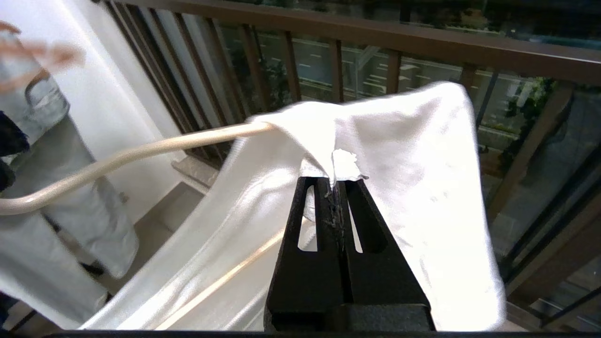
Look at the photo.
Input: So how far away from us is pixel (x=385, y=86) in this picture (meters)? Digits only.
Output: 0.633
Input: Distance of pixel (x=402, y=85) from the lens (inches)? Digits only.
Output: 24.1
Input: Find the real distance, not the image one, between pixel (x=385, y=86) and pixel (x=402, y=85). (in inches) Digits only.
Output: 1.4
